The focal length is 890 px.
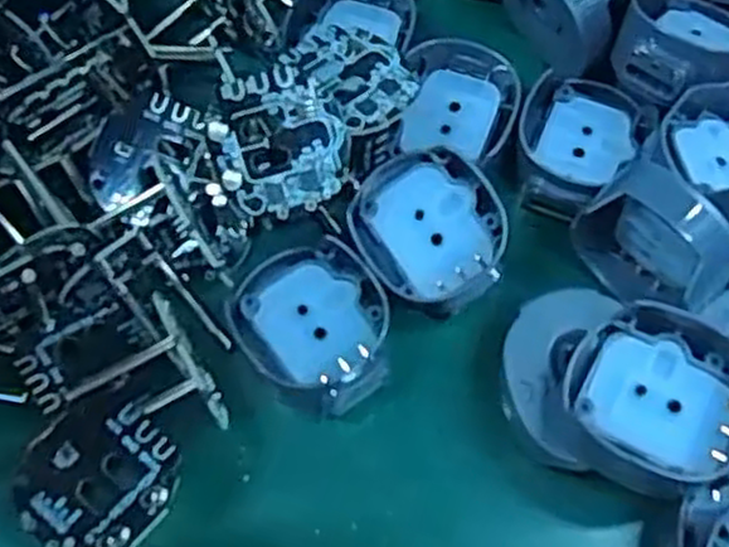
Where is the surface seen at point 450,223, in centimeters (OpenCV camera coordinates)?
(1.5, -0.9, 15.5)

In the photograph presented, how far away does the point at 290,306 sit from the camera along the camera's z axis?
0.155m

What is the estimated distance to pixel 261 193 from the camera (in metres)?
0.147

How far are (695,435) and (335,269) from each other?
2.58 inches

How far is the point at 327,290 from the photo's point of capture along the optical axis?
15.6cm

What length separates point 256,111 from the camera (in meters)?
0.145

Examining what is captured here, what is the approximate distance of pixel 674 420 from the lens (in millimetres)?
130

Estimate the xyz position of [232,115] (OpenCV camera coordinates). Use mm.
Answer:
(-21, -26, 145)

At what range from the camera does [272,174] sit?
0.481 ft

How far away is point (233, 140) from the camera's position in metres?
0.146

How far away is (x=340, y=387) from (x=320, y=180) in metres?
0.035

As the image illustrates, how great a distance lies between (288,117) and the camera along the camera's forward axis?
0.145 metres

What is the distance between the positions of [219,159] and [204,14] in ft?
0.163

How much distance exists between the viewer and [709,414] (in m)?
0.131

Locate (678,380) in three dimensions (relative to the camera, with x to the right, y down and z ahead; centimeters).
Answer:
(4.7, 1.6, 13.2)
